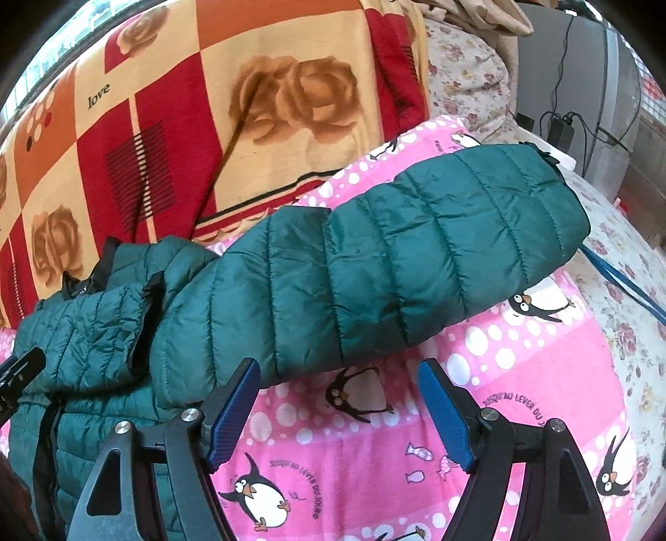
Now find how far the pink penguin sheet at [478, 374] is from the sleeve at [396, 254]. 0.108 meters
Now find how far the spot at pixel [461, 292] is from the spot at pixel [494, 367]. 0.057 meters
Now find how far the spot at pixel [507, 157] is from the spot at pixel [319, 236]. 0.191 meters
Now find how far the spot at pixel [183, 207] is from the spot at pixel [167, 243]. 0.062 meters
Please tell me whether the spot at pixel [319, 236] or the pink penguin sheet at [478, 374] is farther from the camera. The spot at pixel [319, 236]
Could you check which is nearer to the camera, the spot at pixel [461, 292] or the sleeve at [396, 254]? The spot at pixel [461, 292]
